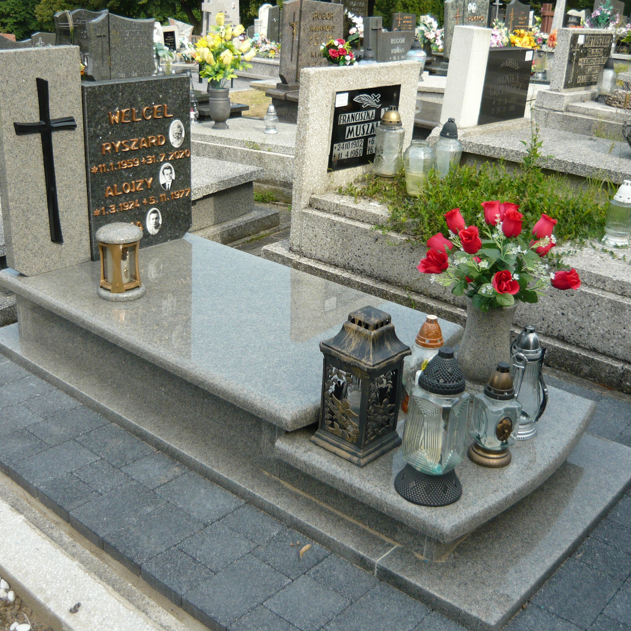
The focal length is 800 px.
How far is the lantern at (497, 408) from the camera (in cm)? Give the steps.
Edges: (503, 361), (488, 467)
True size: about 29.1 cm
Size in the image = sqrt((503 - 488)^2 + (467 - 361)^2) = 107 px
Distance from the camera = focal length * true size / size in the image = 800 * 29.1 / 107 = 217.6 cm
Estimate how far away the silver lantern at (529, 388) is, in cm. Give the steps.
Edges: (525, 326), (532, 437)
True size: about 32.5 cm
Size in the image = sqrt((532 - 525)^2 + (437 - 326)^2) = 111 px
Distance from the camera = focal length * true size / size in the image = 800 * 32.5 / 111 = 234.2 cm
